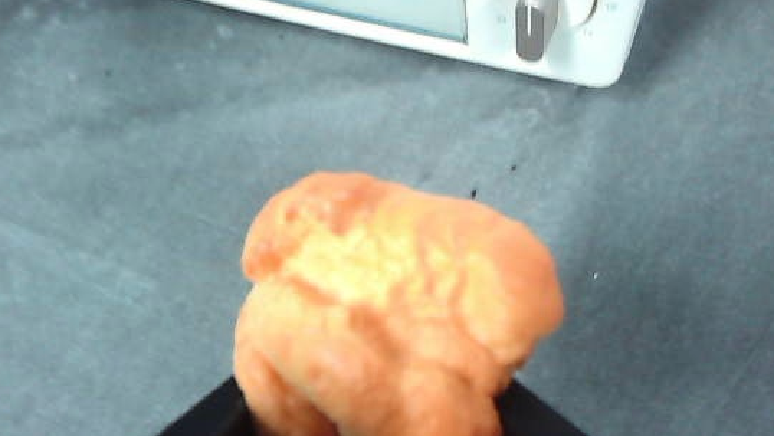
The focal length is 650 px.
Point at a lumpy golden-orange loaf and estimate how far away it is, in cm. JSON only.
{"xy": [399, 302], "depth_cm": 9.8}
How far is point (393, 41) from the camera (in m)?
0.303
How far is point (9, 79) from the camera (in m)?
0.372
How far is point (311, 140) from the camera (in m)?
0.321
